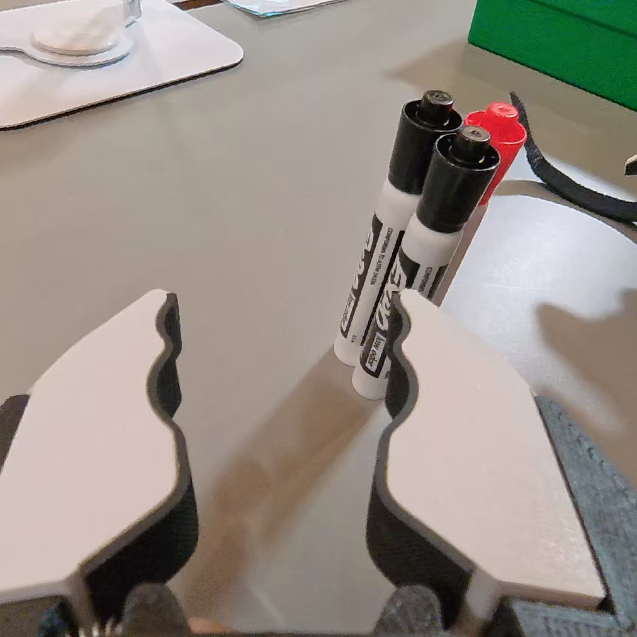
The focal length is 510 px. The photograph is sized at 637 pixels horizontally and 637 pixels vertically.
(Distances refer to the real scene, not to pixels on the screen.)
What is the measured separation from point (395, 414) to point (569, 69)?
1.563 ft

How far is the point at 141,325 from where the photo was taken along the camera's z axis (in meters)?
0.108

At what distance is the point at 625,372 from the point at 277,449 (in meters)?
0.176

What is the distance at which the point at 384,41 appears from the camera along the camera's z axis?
19.18 inches

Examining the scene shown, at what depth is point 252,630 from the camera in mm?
159

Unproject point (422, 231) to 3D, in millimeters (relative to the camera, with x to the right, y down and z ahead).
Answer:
(31, -26, 157)

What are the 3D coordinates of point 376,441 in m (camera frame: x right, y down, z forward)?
(0.023, 0.051, 0.210)

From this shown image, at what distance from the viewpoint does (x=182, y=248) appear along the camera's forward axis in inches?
10.54

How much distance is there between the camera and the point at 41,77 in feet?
1.158

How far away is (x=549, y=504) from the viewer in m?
0.073

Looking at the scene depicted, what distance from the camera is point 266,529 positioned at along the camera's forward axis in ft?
0.591

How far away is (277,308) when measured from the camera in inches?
9.84

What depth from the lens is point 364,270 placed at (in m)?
0.193

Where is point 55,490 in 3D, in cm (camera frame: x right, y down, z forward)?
(-3.8, 2.5, 7.1)
